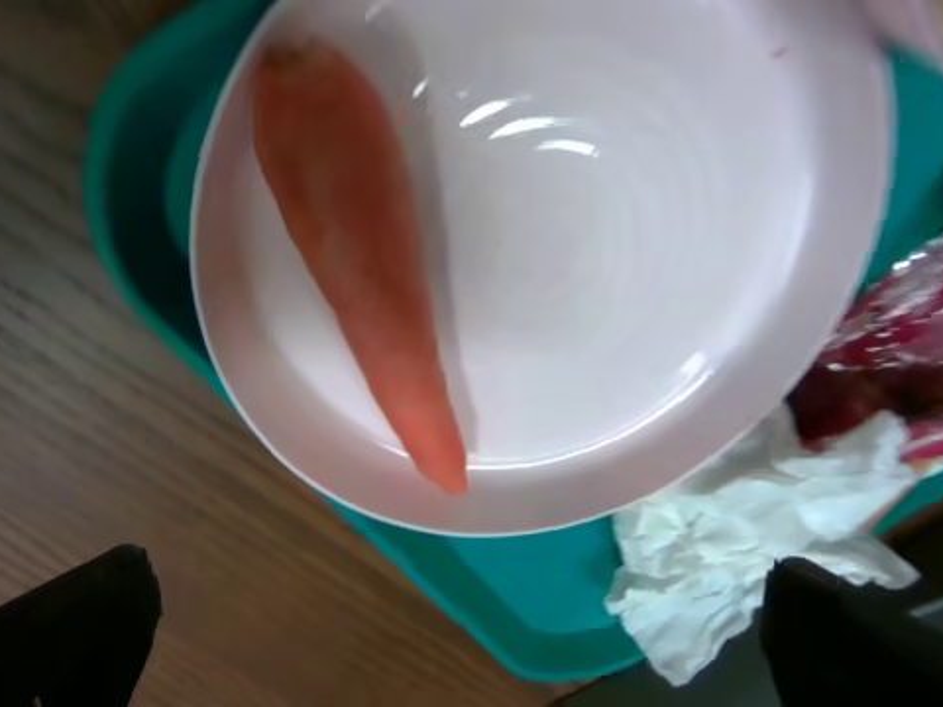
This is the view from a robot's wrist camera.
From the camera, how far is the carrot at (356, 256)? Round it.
Around 0.14 metres.
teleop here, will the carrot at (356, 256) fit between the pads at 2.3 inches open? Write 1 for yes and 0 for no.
1
